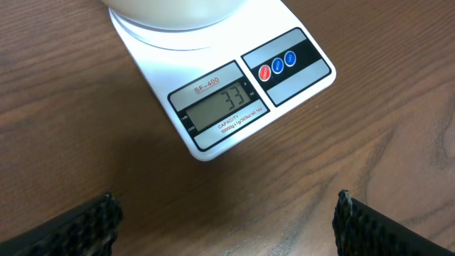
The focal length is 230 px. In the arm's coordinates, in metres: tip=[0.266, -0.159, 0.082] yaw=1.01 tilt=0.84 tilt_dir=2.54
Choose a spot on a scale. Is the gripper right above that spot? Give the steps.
Scale: at (232, 71)
Where the gripper would land: (221, 215)
Offset right in the picture ≈ 0.007 m
Offset up in the picture ≈ 0.114 m
Picture right, in the arm's axes = (cos(yaw), sin(yaw)) = (cos(1.01), sin(1.01)) = (0.532, 0.847)
Picture up, in the arm's axes = (-sin(yaw), cos(yaw)) = (-0.847, 0.532)
Move = offset right × picture right + offset up × picture up = 0.007 × (0.532, 0.847) + 0.114 × (-0.847, 0.532) = (-0.093, 0.067) m
Goal = tip + move = (0.266, -0.159) + (-0.093, 0.067) = (0.173, -0.092) m
Distance to move = √((-0.093)² + 0.067²) = 0.115 m
Lined up (within 0.02 m)? 0.115 ≥ 0.02, so no
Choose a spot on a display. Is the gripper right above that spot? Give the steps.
Display: at (231, 98)
Where the gripper would land: (221, 215)
Offset right in the picture ≈ 0.006 m
Offset up in the picture ≈ 0.090 m
Picture right, in the arm's axes = (cos(yaw), sin(yaw)) = (cos(1.01), sin(1.01)) = (0.532, 0.847)
Picture up, in the arm's axes = (-sin(yaw), cos(yaw)) = (-0.847, 0.532)
Move = offset right × picture right + offset up × picture up = 0.006 × (0.532, 0.847) + 0.090 × (-0.847, 0.532) = (-0.073, 0.053) m
Goal = tip + move = (0.266, -0.159) + (-0.073, 0.053) = (0.193, -0.106) m
Distance to move = √((-0.073)² + 0.053²) = 0.090 m
Lined up (within 0.02 m)? 0.090 ≥ 0.02, so no
